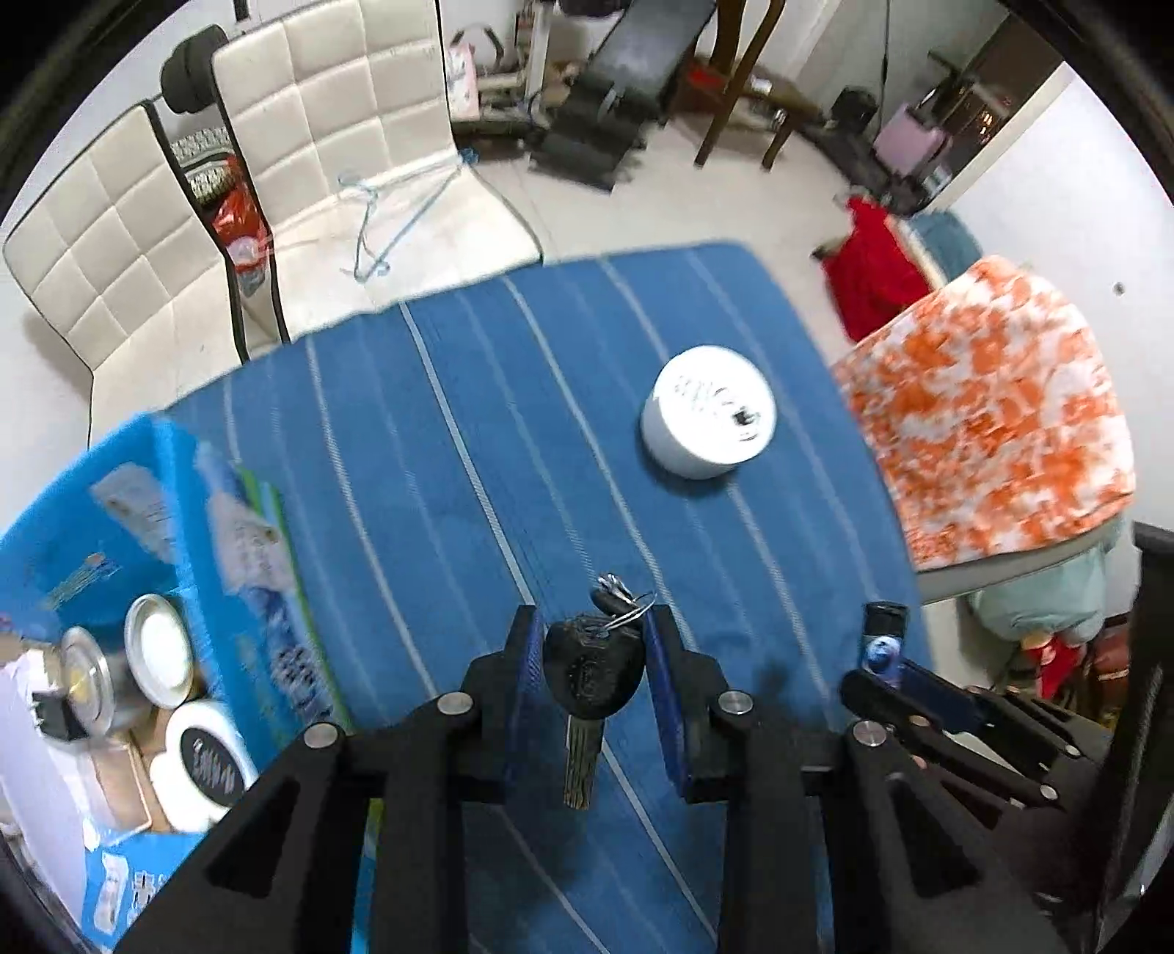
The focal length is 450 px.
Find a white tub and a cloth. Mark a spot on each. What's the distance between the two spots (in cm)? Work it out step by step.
White tub: at (709, 423), depth ~ 22.3 cm
Cloth: at (470, 470), depth ~ 23.2 cm
Difference in the image plane ~ 12.7 cm
Depth difference = 23.2 - 22.3 = 0.9 cm
Total distance = sqrt(difference in the image plane**2 + depth difference**2) = sqrt(12.7**2 + 0.9**2) = 12.7 cm
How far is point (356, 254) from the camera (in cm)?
57.4
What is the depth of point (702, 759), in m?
0.065
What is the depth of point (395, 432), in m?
0.228
